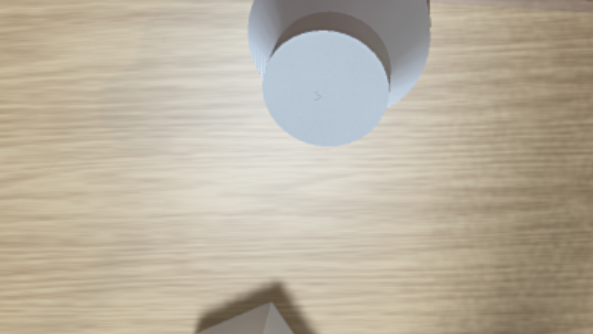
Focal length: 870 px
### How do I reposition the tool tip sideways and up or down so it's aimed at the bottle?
right 0.2 inches and up 0.6 inches

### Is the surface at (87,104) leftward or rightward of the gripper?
left

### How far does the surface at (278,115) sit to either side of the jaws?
left 0.4 inches

